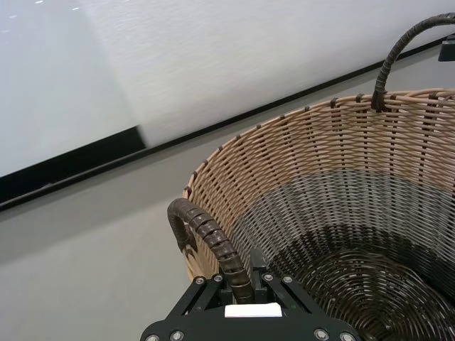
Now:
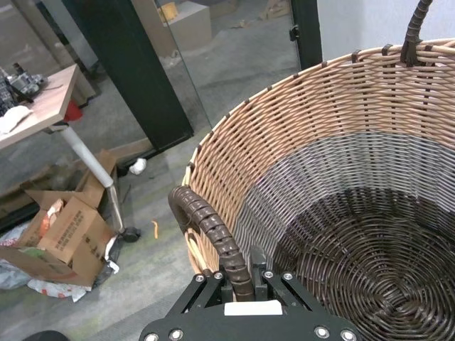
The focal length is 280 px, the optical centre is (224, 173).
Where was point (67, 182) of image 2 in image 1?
hidden
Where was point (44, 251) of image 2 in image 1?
out of view
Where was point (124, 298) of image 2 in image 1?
out of view
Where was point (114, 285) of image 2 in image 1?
out of view
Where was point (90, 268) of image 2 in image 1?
out of view
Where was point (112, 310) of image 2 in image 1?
out of view
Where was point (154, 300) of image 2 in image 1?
out of view
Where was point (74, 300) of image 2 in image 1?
out of view
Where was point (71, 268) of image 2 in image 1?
out of view
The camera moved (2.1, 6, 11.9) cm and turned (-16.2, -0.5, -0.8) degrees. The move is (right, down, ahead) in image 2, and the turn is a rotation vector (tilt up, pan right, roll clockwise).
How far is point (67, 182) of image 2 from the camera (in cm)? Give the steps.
Same point in image 1: hidden, so can't triangulate
Estimated depth ≈ 189.8 cm
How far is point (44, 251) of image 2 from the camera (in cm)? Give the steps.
Same point in image 1: out of view, so can't triangulate
Estimated depth ≈ 108.7 cm
